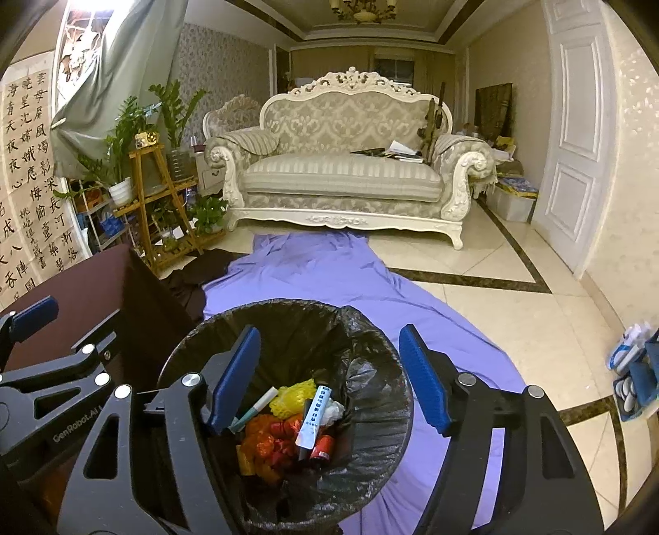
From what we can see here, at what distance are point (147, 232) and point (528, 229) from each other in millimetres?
2883

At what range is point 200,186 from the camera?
2.19m

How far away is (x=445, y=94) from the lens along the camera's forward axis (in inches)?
151.55

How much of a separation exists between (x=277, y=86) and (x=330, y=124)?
10.847ft

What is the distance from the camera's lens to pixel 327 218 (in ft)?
5.13

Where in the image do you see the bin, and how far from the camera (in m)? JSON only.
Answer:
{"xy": [288, 411], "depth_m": 0.309}

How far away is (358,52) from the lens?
3830 mm

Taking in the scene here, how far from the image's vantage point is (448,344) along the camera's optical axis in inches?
34.86

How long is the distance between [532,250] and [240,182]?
7.075 feet

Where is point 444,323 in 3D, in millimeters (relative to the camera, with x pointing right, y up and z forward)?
(478, -240, 977)

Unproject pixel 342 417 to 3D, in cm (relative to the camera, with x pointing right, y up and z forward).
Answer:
(1.5, -19.9, 29.0)

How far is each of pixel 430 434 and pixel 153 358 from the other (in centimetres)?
68.9

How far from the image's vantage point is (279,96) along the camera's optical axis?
6.201ft

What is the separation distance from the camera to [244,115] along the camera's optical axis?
3.02 metres

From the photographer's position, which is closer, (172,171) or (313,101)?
(172,171)

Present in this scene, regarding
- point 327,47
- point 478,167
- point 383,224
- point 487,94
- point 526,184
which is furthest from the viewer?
point 327,47

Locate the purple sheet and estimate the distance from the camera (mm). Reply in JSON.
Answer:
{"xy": [329, 272], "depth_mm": 1302}

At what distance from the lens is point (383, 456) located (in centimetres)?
16.9
